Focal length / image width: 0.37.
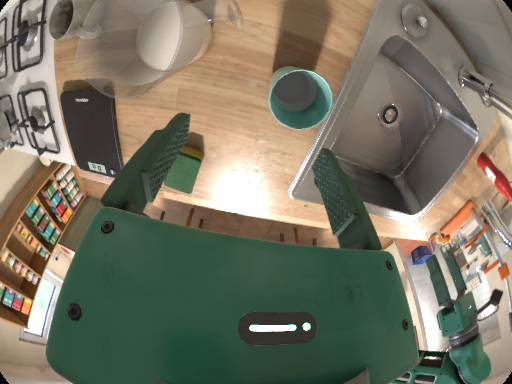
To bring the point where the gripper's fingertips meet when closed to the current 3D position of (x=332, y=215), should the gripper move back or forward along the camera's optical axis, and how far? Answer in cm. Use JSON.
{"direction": "back", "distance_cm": 2.8}

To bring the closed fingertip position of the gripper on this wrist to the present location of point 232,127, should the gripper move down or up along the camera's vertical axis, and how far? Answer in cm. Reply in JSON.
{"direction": "up", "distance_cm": 7.3}

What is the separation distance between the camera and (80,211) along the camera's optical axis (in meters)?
1.583

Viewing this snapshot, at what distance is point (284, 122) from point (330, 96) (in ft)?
0.208

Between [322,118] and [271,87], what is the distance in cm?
7.1

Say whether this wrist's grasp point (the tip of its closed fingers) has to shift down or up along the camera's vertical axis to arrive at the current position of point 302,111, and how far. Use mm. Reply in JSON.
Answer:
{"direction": "up", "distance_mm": 73}

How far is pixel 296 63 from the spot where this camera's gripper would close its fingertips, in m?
0.189

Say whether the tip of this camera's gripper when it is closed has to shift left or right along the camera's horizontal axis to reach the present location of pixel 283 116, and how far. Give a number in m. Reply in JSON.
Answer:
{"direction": "right", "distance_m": 0.035}

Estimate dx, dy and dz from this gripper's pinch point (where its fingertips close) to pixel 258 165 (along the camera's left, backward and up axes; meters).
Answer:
(-0.005, -0.228, 0.013)

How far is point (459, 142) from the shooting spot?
0.324 m

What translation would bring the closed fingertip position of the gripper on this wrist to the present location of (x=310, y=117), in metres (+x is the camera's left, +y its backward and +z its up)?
(-0.070, -0.081, 0.056)

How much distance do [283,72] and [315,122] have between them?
7.1 cm

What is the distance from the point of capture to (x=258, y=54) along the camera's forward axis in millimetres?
225

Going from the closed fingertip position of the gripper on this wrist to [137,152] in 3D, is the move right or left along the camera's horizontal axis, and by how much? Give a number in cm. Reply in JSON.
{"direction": "left", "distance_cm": 5.9}

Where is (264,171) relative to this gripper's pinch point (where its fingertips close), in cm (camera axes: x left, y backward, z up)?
(-1.7, -23.8, 0.2)

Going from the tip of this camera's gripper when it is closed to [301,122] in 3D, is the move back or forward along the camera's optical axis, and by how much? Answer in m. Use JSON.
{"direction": "forward", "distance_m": 0.080}

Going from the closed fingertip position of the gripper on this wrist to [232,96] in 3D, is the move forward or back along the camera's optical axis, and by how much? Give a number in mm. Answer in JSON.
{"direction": "forward", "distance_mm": 132}

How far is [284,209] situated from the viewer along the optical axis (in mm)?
459

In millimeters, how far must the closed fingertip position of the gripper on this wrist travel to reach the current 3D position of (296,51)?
194

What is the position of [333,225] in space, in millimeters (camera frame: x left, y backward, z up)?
(-48, -110, -21)
